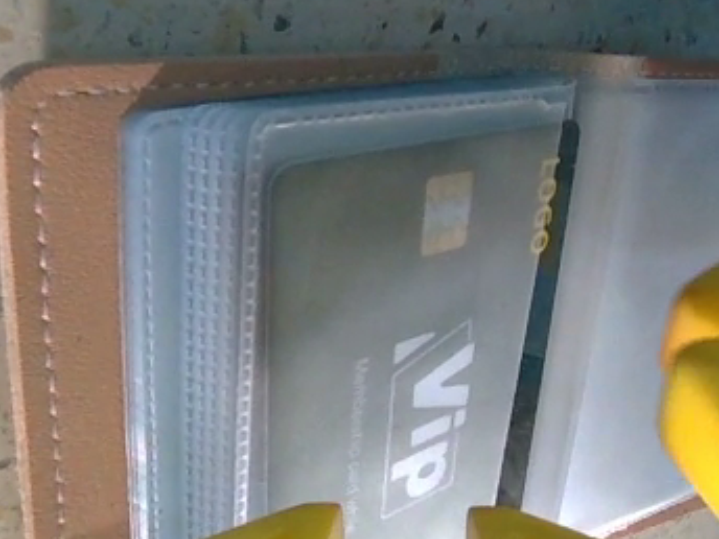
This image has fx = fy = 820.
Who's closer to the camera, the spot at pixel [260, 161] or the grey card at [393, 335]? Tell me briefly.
That's the spot at pixel [260, 161].

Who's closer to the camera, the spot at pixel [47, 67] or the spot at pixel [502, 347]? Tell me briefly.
That's the spot at pixel [47, 67].

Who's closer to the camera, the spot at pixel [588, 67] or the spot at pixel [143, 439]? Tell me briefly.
That's the spot at pixel [143, 439].

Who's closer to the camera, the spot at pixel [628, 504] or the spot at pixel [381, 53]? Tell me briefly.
That's the spot at pixel [381, 53].

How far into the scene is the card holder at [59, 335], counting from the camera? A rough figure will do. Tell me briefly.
Its depth is about 4 inches.

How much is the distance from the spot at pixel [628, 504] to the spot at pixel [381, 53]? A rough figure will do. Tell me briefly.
The distance is about 4 inches.

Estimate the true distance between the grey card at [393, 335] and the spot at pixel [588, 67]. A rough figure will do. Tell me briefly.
That's roughly 2 inches.

